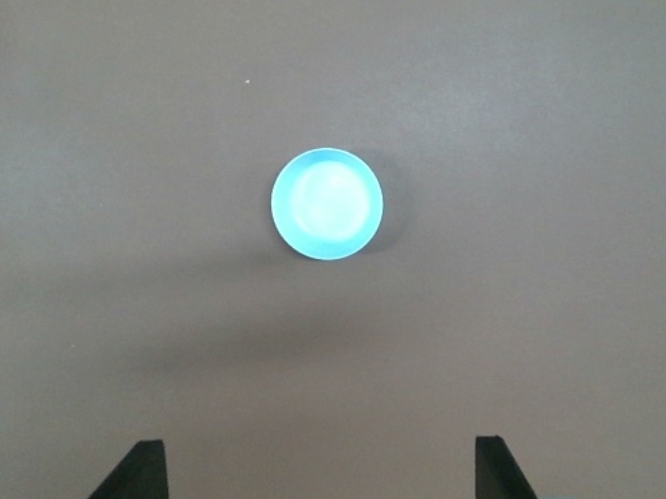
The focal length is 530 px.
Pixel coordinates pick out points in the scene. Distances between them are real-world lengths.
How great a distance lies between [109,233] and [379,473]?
444mm

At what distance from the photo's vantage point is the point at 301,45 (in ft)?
1.922

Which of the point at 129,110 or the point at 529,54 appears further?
the point at 129,110

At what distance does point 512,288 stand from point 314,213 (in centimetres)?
24.8

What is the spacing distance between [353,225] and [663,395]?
42.9 centimetres

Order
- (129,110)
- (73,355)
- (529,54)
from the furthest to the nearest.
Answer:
(73,355) > (129,110) > (529,54)

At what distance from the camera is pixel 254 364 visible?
646 millimetres

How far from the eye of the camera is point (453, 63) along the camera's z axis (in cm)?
57.6

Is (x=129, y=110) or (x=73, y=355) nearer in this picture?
(x=129, y=110)

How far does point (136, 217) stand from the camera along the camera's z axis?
0.630 m

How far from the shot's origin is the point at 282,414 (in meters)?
0.654

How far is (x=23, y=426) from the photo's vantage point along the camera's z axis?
68.2 centimetres

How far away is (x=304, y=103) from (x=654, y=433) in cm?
57.9

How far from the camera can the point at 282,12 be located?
0.582 metres

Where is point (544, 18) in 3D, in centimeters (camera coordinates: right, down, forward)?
(23.1, -25.2, 56.1)

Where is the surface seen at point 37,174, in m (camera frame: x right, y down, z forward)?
(-0.348, -0.089, 0.631)

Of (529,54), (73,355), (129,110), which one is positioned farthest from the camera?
(73,355)

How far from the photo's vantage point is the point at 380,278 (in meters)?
0.619

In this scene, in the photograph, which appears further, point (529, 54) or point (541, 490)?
point (541, 490)

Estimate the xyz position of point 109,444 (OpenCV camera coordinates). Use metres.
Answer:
(-0.286, 0.249, 0.677)

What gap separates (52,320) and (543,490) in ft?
2.125

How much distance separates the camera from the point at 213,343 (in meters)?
0.646

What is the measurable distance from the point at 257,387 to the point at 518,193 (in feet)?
1.279
